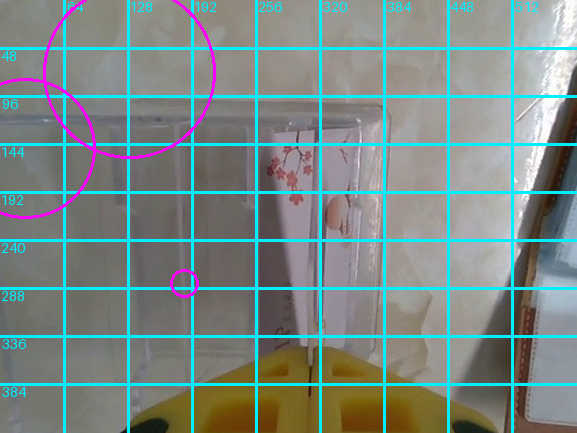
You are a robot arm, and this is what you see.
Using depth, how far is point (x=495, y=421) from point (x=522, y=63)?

16.1 cm

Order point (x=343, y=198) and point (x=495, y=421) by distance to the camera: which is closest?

point (x=343, y=198)

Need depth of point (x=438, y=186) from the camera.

18.2 cm

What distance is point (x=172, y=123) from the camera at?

17.6 cm

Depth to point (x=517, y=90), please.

17.1 cm

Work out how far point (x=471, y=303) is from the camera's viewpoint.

19.6 cm

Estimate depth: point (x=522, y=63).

16.9 cm

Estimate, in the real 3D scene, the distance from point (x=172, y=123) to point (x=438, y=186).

10.7 cm

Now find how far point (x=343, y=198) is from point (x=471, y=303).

8.0 cm

